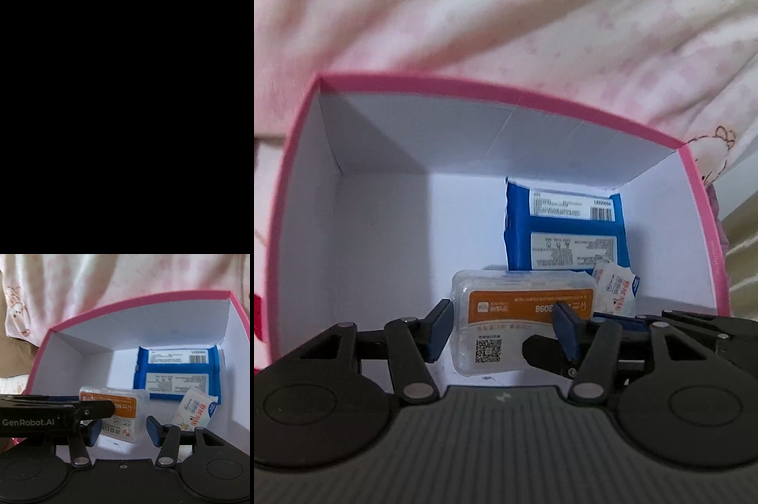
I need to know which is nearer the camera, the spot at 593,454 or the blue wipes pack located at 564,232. spot at 593,454
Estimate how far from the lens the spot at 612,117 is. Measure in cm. 17.3
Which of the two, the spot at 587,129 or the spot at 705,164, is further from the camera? spot at 705,164
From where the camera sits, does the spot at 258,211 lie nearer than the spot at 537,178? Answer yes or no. Yes
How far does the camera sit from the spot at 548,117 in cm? 17.4
